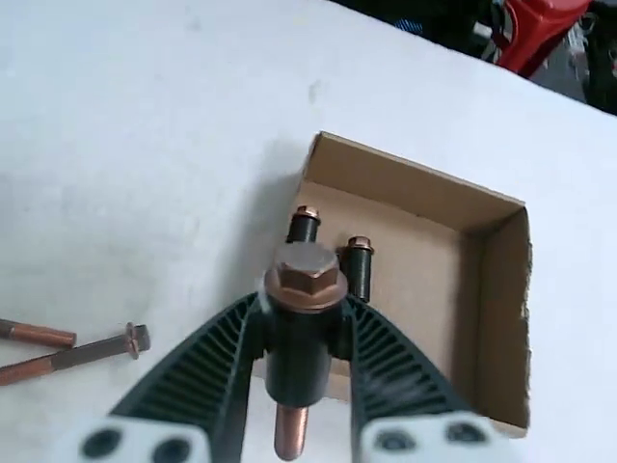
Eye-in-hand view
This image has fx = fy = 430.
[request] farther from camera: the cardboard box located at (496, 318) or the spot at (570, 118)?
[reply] the spot at (570, 118)
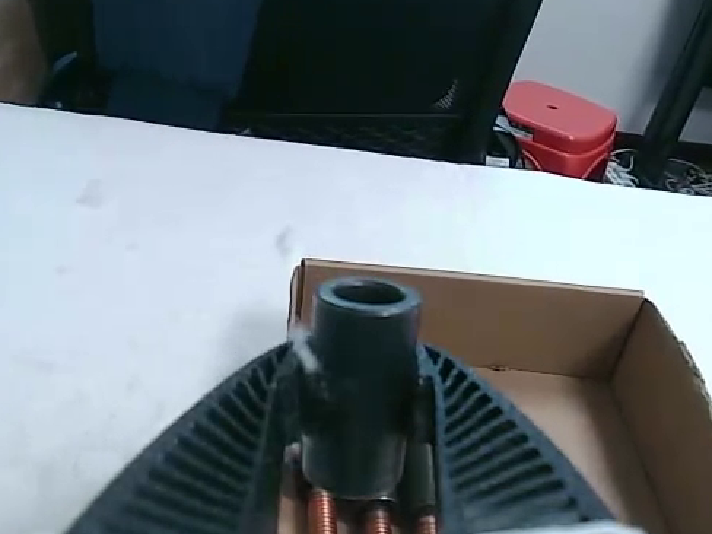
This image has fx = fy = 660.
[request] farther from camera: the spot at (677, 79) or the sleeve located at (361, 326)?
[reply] the spot at (677, 79)
